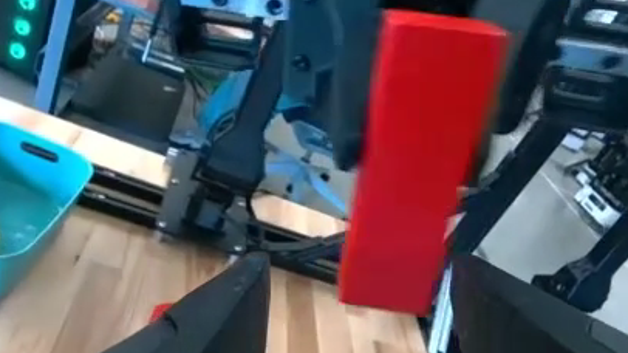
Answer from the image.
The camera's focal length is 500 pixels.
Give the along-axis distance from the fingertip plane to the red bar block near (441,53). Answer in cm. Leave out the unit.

1.4

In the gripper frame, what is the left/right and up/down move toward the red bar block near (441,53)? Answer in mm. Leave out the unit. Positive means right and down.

[15, -47]

